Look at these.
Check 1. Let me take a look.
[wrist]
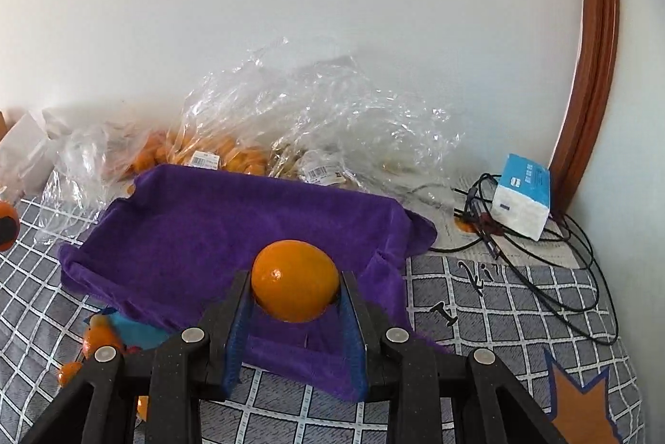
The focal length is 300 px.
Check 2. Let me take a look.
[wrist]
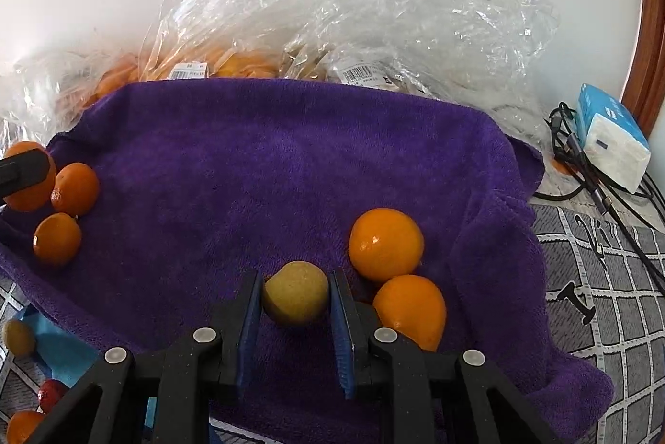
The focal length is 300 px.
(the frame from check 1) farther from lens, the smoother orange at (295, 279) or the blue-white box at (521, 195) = The blue-white box
